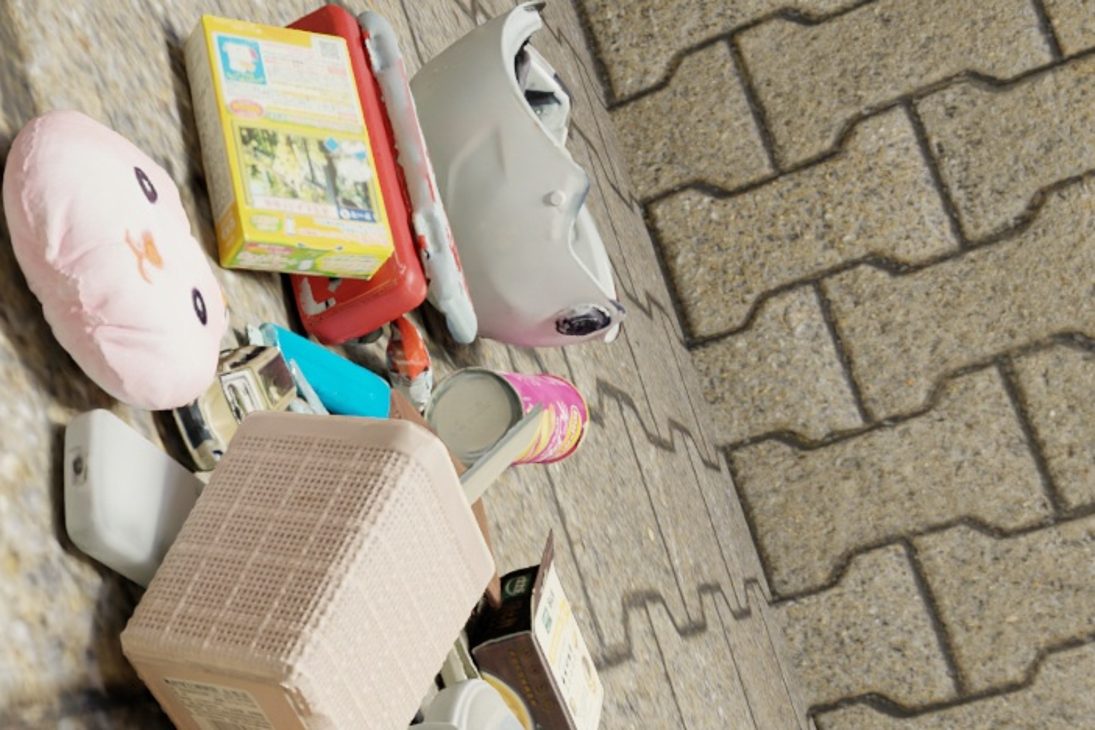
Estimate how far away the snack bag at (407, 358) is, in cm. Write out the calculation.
Endpoints: (403, 315), (419, 411)
True span ≈ 6.0 cm
Span in pixels = √((419 − 403)² + (411 − 315)²) = 97 px
Focal length ≈ 1430 px
Depth = focal length × true span / span in pixels = 1430 × 6.0 / 97 = 88.5 cm
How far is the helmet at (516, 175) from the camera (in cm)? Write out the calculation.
Endpoints: (475, 27), (560, 345)
True span ≈ 23.7 cm
Span in pixels = √((560 − 475)² + (345 − 27)²) = 329 px
Depth = focal length × true span / span in pixels = 1430 × 23.7 / 329 = 103.0 cm
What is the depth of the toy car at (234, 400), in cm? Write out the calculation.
Endpoints: (182, 441), (284, 358)
True span ≈ 5.8 cm
Span in pixels = √((284 − 182)² + (441 − 358)²) = 132 px
Depth = focal length × true span / span in pixels = 1430 × 5.8 / 132 = 62.8 cm
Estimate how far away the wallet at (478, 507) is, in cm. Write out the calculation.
Endpoints: (394, 386), (500, 594)
True span ≈ 14.2 cm
Span in pixels = √((500 − 394)² + (594 − 386)²) = 233 px
Depth = focal length × true span / span in pixels = 1430 × 14.2 / 233 = 87.2 cm
